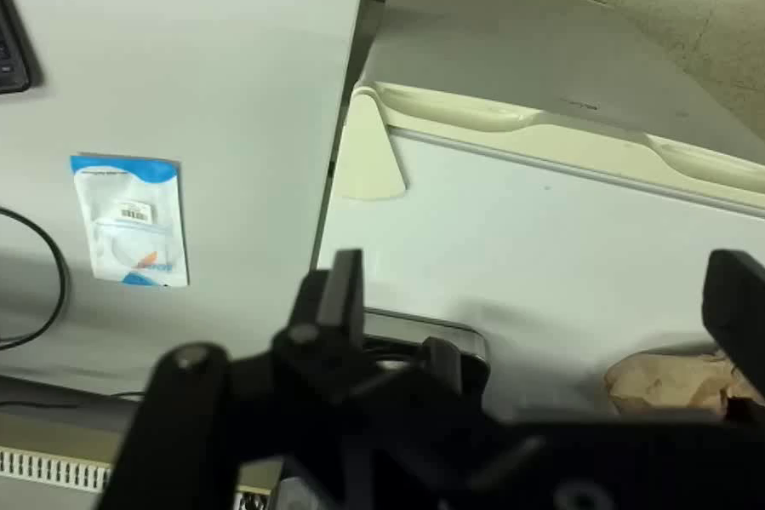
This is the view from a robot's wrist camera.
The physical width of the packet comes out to 12 cm.
